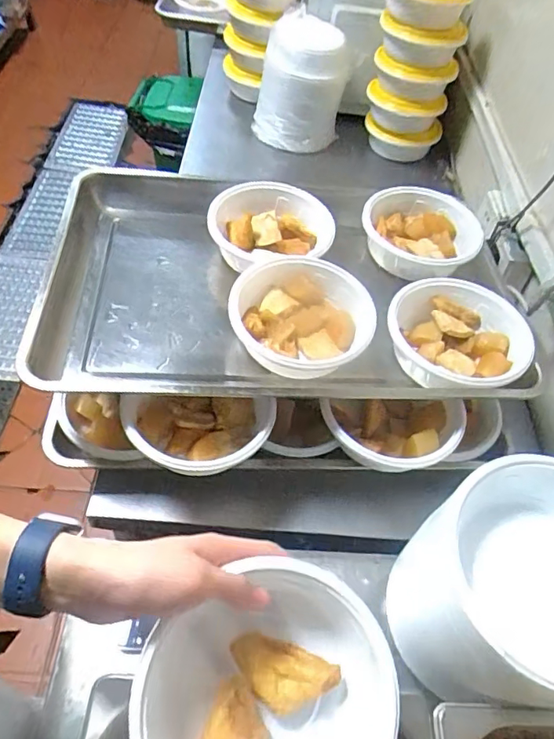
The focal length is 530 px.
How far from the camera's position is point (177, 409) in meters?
0.63

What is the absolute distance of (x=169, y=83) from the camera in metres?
2.03

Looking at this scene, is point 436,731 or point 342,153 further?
point 342,153

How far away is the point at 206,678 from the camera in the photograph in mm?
380

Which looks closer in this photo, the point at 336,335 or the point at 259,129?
the point at 336,335

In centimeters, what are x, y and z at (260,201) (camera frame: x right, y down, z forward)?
(-2.5, -25.7, 80.7)

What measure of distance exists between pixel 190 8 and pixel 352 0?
773mm

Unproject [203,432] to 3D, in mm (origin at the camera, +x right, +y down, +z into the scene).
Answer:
(-86, 74, 620)

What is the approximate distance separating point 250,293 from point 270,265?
45 millimetres

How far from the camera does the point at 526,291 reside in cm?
82.3

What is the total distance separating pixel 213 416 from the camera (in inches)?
25.09

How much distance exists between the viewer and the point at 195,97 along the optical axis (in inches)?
73.88

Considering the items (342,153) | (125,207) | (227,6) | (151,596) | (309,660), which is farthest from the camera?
(227,6)

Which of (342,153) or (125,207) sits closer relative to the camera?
(125,207)

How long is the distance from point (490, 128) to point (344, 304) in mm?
698

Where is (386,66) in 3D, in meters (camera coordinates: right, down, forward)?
(0.225, -0.622, 1.085)

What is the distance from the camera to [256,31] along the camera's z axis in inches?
47.28

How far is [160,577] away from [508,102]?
1116 millimetres

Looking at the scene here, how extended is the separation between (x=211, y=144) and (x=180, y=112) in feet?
2.50

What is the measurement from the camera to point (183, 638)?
38.7 centimetres

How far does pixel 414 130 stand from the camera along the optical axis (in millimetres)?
1154

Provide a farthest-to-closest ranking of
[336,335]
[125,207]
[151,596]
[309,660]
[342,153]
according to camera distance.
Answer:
[342,153]
[125,207]
[336,335]
[309,660]
[151,596]

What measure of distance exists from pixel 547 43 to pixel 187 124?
133.8 centimetres
